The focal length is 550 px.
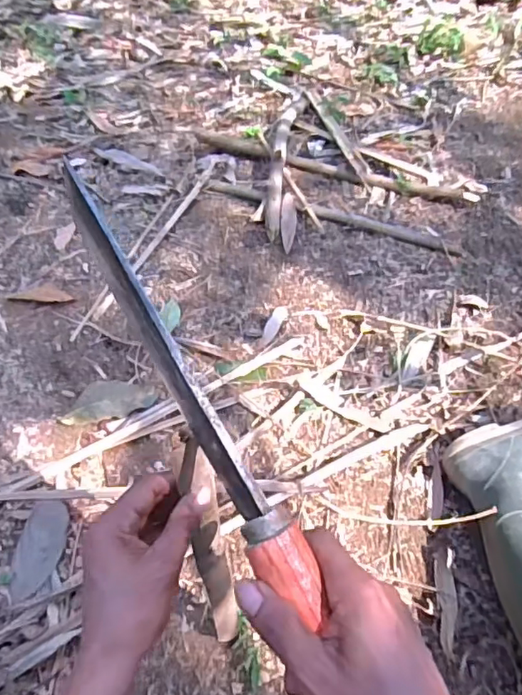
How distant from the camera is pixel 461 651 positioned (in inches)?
23.35

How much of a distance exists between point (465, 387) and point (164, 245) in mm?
592

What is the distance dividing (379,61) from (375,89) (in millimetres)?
213

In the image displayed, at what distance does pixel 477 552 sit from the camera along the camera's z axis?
25.86 inches

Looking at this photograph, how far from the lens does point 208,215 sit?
1105 millimetres

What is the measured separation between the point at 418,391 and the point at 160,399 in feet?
1.25

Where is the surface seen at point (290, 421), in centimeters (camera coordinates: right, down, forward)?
(4.2, 10.4, 78.1)

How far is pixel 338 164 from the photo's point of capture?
122.5cm

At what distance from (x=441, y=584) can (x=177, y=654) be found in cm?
30.1

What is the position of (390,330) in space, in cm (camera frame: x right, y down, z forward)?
(20.9, -2.7, 89.6)

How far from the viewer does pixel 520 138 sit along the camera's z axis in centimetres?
132.0

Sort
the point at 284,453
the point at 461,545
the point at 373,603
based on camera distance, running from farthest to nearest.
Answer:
the point at 284,453, the point at 461,545, the point at 373,603

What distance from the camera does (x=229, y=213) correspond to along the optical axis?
3.629 ft

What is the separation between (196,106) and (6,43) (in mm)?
751

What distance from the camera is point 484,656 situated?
594 millimetres

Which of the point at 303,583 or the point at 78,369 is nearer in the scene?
the point at 303,583

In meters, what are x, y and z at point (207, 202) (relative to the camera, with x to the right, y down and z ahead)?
(-0.110, -0.297, 1.132)

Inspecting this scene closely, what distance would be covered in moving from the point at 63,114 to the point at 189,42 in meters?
0.59

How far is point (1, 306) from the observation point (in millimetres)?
955

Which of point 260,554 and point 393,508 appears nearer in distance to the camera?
point 260,554

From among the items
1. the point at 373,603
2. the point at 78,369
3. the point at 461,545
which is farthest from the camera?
the point at 78,369

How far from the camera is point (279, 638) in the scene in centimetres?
27.4

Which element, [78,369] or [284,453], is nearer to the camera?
[284,453]
